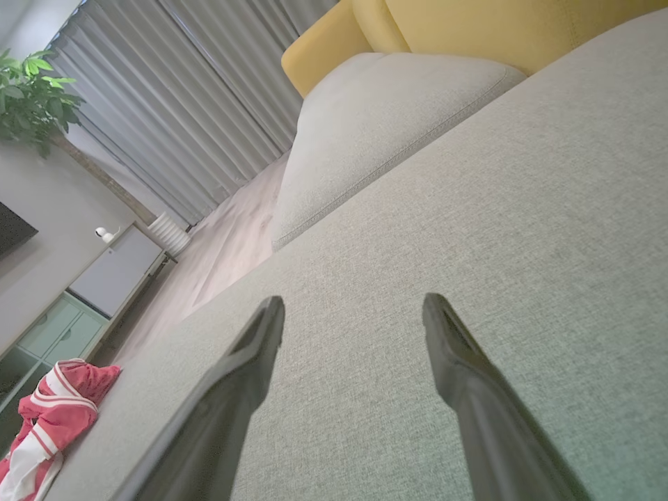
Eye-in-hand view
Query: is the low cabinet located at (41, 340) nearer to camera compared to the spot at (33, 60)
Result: yes
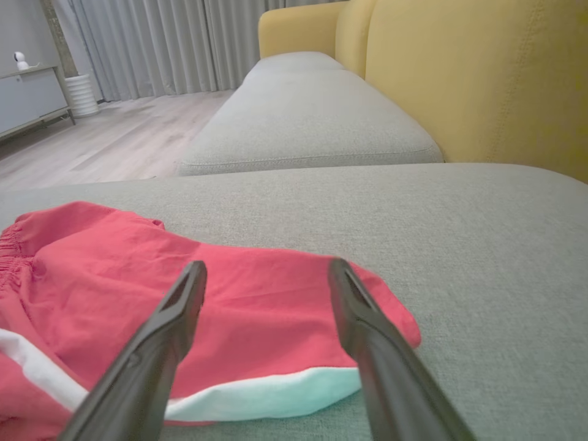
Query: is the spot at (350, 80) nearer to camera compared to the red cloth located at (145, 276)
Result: no
